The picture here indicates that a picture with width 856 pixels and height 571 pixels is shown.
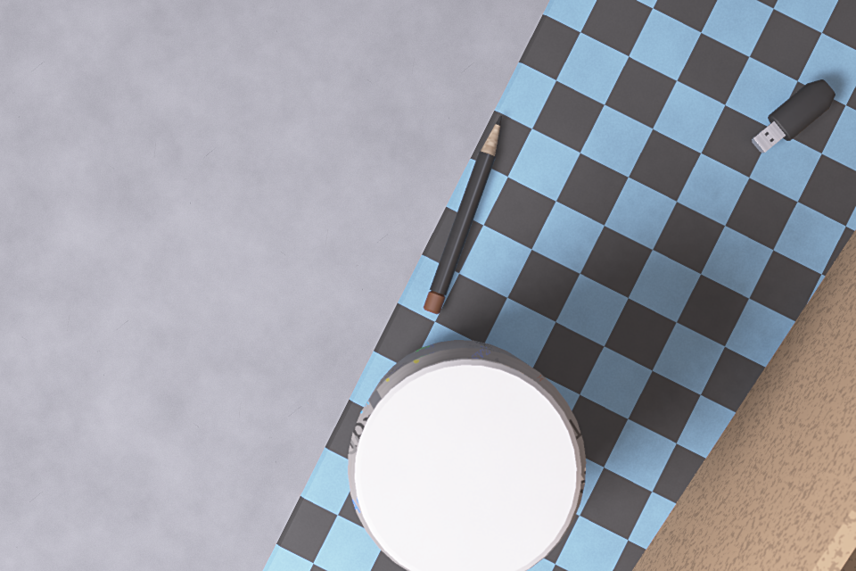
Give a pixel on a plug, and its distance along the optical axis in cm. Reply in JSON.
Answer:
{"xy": [795, 114], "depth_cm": 67.8}

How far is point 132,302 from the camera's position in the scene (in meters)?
1.41

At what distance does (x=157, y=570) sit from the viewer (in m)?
1.41

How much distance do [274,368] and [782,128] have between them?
0.80 metres

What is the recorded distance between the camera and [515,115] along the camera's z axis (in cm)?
69.0

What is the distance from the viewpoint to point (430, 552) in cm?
55.6

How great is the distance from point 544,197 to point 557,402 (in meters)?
0.14

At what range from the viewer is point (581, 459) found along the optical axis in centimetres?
57.4

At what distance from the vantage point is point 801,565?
1.579 ft

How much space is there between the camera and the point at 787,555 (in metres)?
0.50

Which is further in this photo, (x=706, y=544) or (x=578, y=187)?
(x=578, y=187)

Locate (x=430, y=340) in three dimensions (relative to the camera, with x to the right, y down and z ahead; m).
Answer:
(0.001, 0.024, 0.689)

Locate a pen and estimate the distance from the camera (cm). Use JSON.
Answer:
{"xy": [462, 223], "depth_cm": 68.2}

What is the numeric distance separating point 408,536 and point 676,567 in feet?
0.41

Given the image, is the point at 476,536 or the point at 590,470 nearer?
the point at 476,536

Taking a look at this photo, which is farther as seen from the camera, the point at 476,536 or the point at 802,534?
the point at 476,536

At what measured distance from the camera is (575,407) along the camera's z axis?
68.9 centimetres

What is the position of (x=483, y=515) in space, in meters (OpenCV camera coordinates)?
(0.020, 0.082, 0.556)

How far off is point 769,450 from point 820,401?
0.04 m
